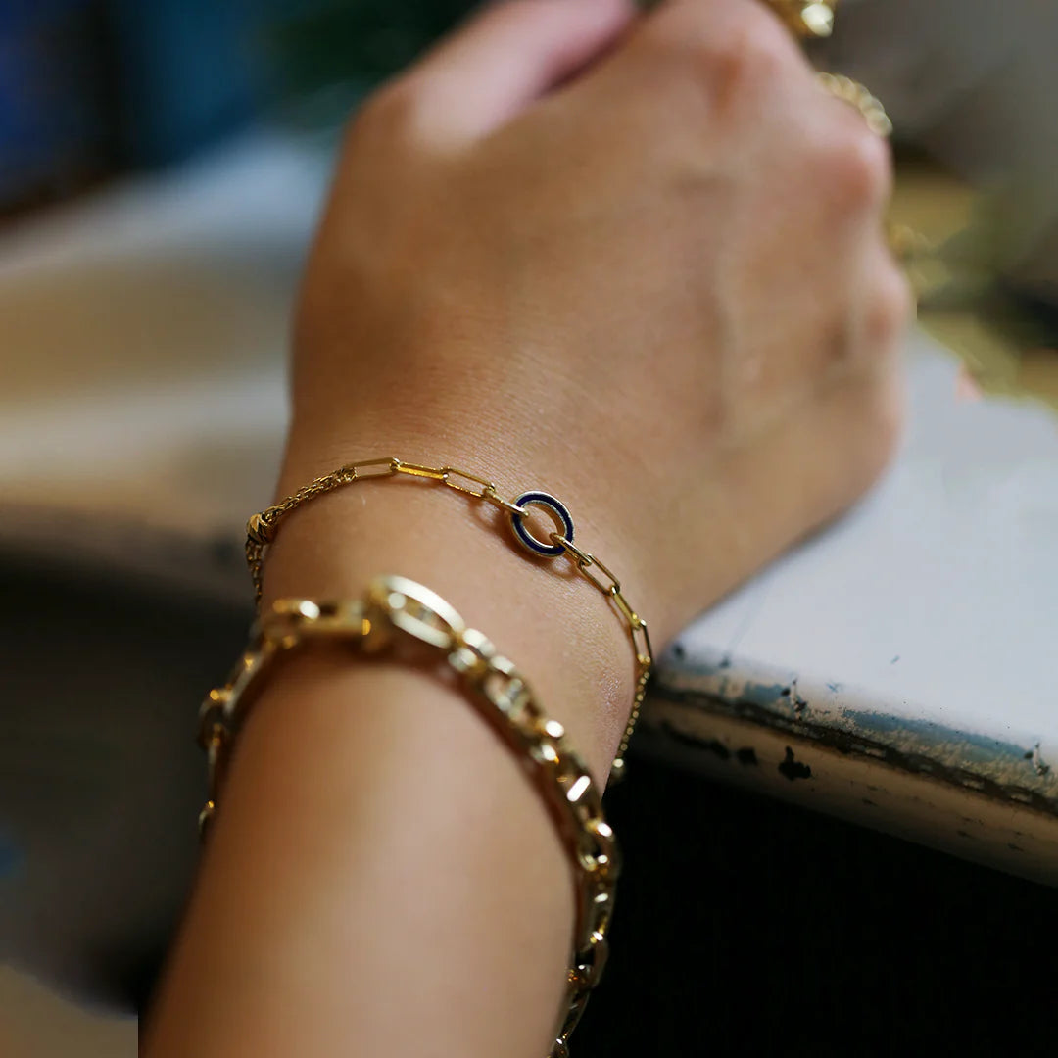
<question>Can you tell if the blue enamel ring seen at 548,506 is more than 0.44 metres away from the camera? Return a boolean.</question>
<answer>false</answer>
